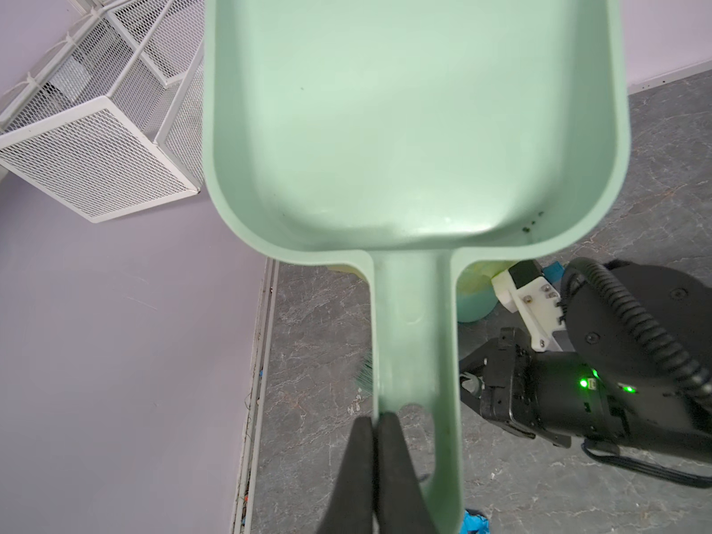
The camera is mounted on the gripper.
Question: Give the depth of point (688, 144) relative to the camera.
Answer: 42.7cm

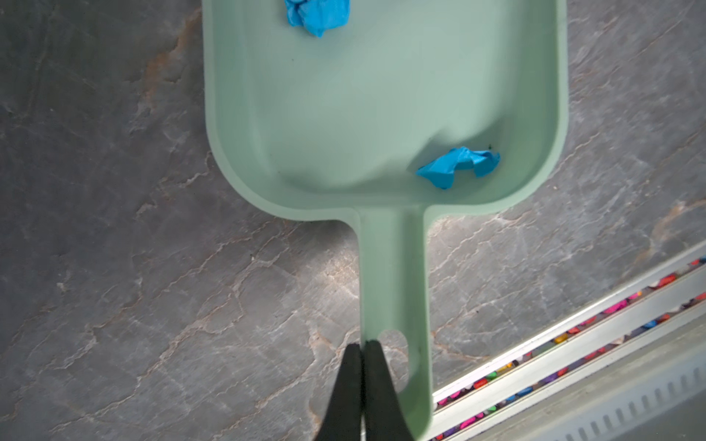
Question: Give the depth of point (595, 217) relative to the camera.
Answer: 15.5cm

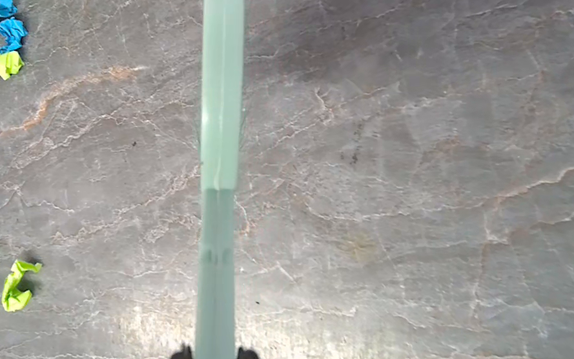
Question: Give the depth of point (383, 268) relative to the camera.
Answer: 28.9cm

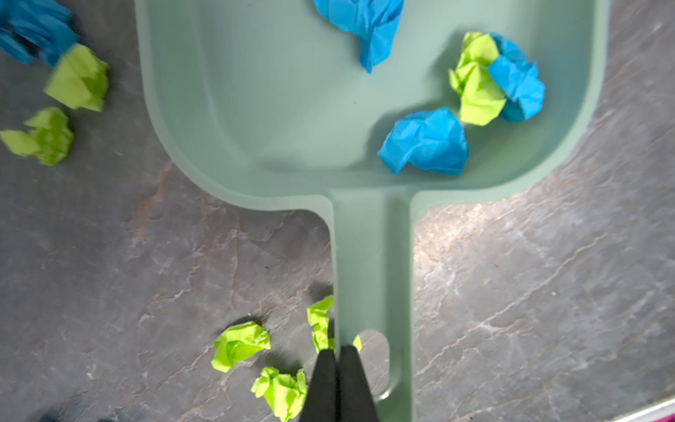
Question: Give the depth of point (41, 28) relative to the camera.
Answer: 11.9cm

